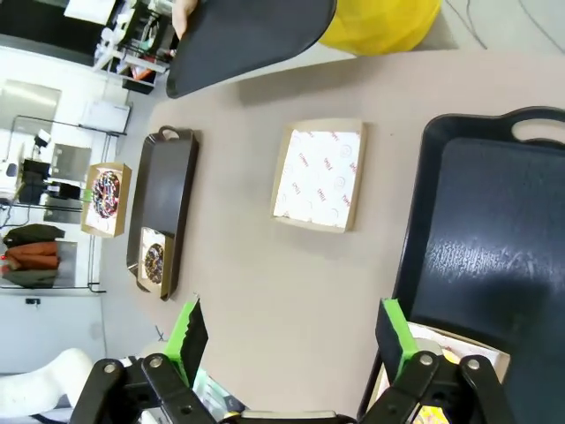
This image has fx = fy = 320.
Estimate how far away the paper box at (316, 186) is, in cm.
45.4
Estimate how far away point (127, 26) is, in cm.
209.8
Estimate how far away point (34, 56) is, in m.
2.589
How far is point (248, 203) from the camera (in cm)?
53.9
